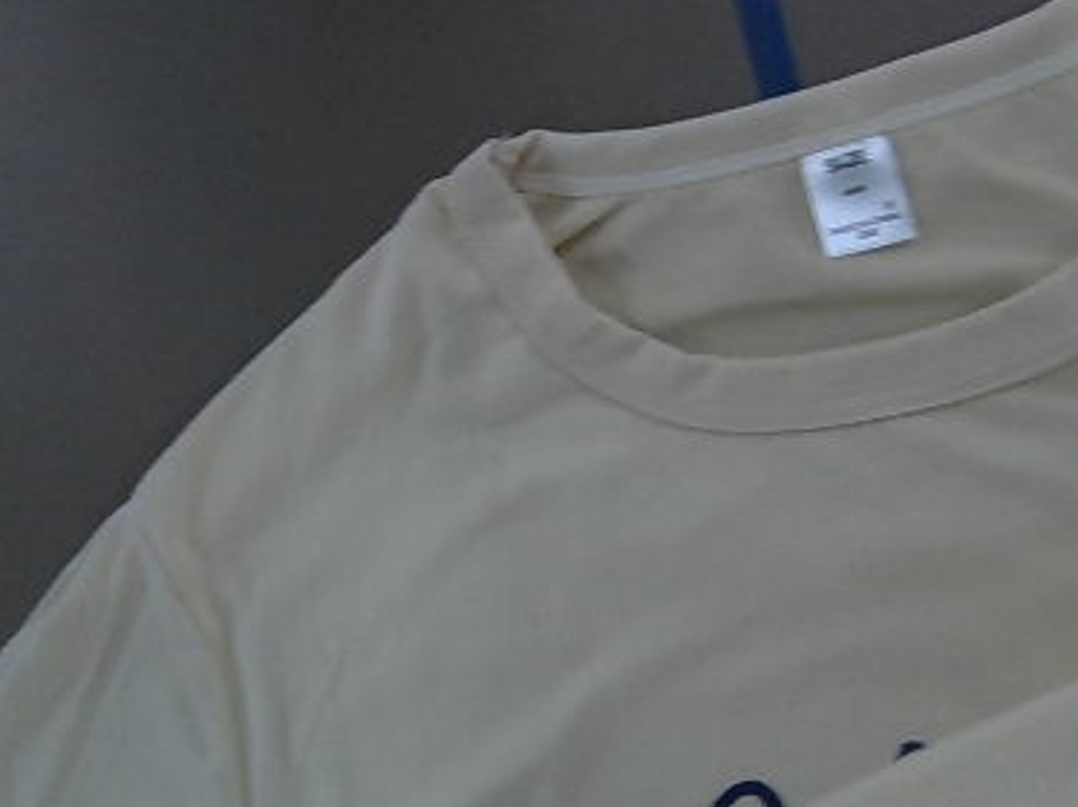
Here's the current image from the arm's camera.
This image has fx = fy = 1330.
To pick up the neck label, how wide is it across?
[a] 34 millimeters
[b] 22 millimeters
[b]
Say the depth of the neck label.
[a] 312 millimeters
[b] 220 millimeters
[a]
